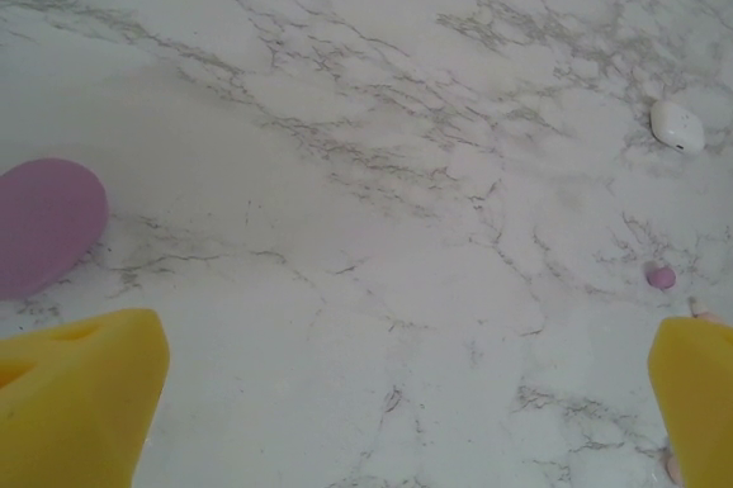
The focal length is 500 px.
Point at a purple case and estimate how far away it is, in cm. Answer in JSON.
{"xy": [45, 223], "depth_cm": 19.1}
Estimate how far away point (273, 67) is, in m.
0.299
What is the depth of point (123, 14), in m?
0.267
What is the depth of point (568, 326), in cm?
32.9
